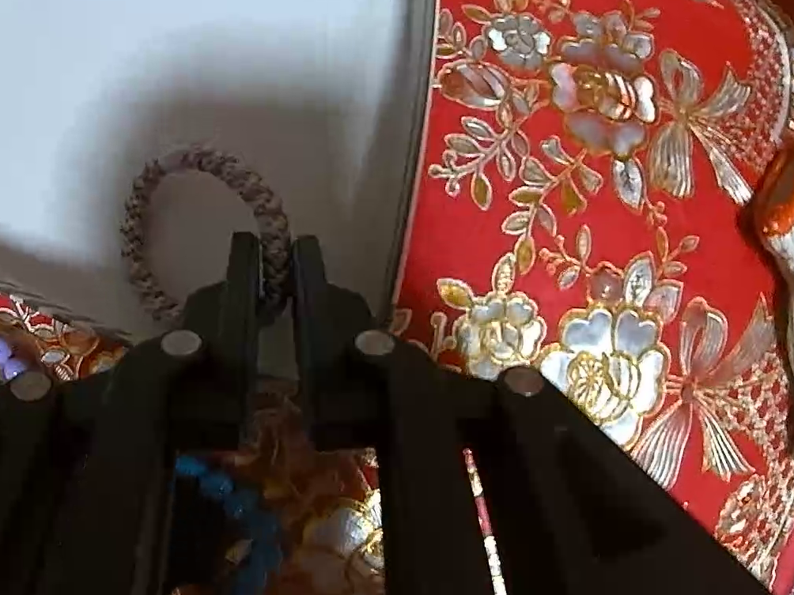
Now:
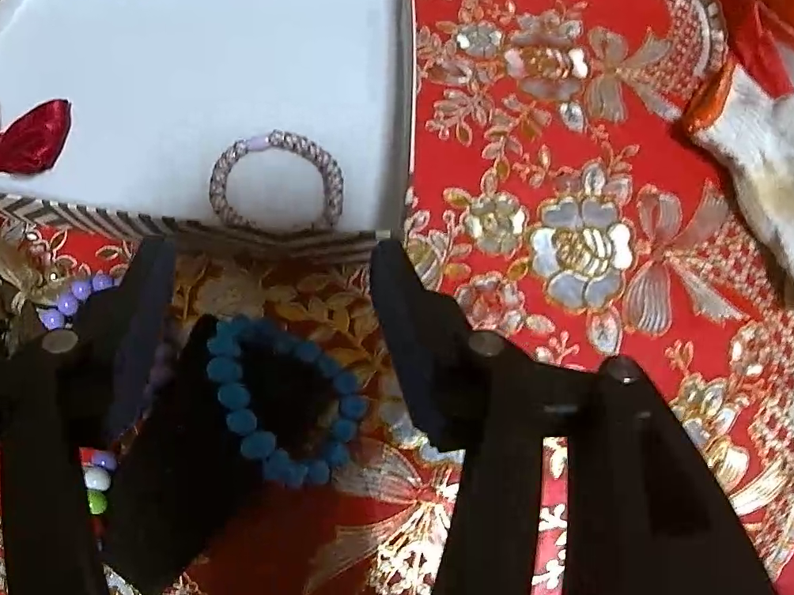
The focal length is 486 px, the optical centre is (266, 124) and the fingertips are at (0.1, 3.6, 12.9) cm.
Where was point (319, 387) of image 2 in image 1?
[230, 528]
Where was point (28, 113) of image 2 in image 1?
out of view
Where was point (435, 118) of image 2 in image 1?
[444, 159]
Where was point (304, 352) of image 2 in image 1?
[212, 487]
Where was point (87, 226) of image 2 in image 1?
out of view
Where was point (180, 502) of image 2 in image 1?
out of view
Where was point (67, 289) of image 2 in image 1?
out of view
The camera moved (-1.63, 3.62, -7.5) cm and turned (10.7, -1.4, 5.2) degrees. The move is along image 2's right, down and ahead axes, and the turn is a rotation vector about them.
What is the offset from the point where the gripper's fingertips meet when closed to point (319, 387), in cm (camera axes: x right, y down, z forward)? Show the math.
In image 1: (230, 528)
Lens distortion: too large to triangulate
Estimated depth ≈ 14.8 cm
Right of the camera ≈ 1.8 cm
Down from the camera ≈ 9.0 cm
From the fingertips = (right, down, depth) - fingertips = (1.8, 9.0, 14.8) - (0.1, 3.6, 12.9) = (1.7, 5.4, 1.9) cm
Is that point where the fingertips would close? no
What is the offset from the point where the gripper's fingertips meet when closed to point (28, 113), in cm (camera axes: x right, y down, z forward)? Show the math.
In image 1: out of view, so can't triangulate
Estimated depth ≈ 26.6 cm
Right of the camera ≈ -14.3 cm
Down from the camera ≈ -0.7 cm
From the fingertips = (right, down, depth) - fingertips = (-14.3, -0.7, 26.6) - (0.1, 3.6, 12.9) = (-14.4, -4.3, 13.7) cm
Is that point where the fingertips would close? no
